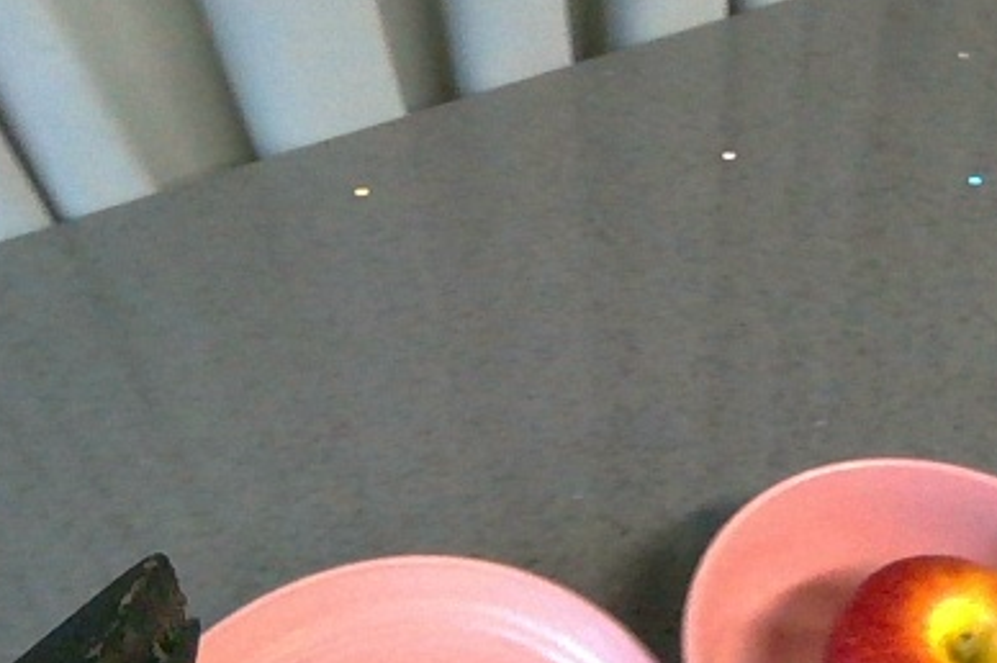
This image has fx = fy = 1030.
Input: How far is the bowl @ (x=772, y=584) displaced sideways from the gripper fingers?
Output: 0.079m to the right
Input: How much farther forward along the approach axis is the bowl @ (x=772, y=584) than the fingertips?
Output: 0.173m
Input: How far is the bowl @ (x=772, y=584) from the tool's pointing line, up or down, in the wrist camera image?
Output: 0.162m down
